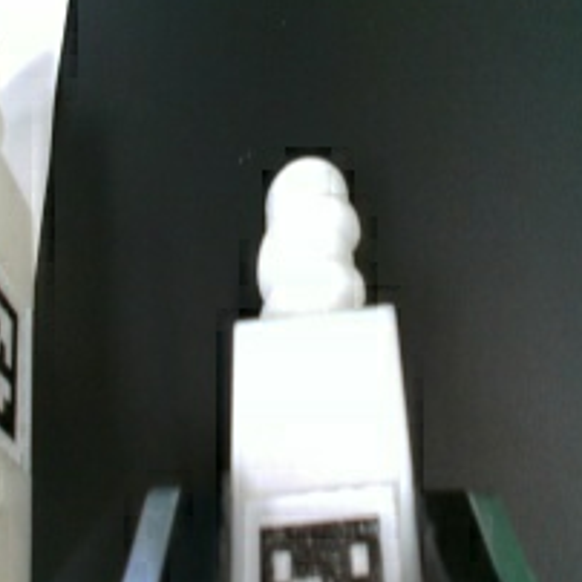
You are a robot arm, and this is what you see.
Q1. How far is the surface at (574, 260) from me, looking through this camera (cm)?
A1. 12.0 centimetres

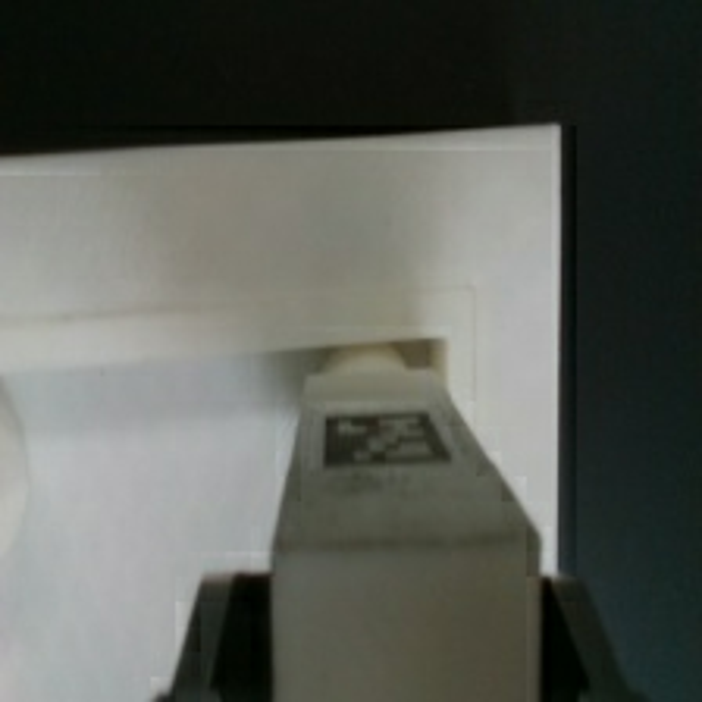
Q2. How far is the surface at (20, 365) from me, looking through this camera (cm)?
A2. 11.5 centimetres

